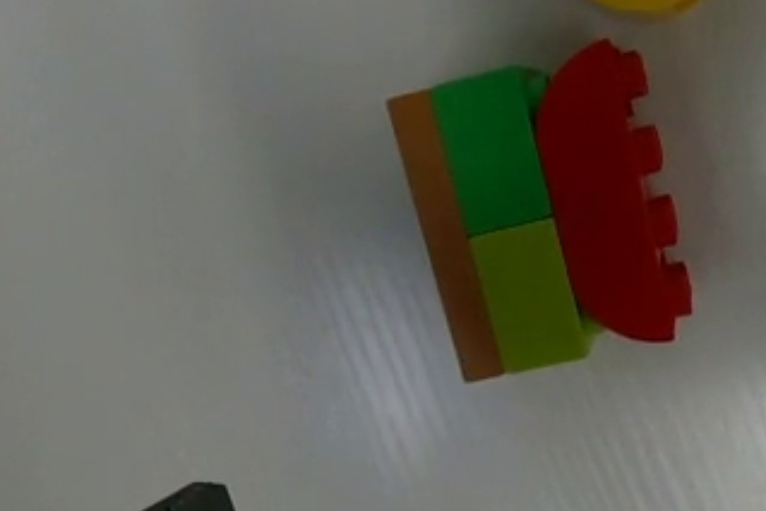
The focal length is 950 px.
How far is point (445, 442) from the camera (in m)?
0.248
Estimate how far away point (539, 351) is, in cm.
20.7
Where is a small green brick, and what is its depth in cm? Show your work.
Position in the image: (534, 313)
Endpoints: (510, 229), (551, 362)
Apparent size = √((551 - 510)² + (362 - 229)²) = 139 px
Actual size ≈ 3.0 cm
Distance = focal length × actual size / apparent size = 950 × 3.0 / 139 = 20.5 cm
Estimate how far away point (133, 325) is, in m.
0.252
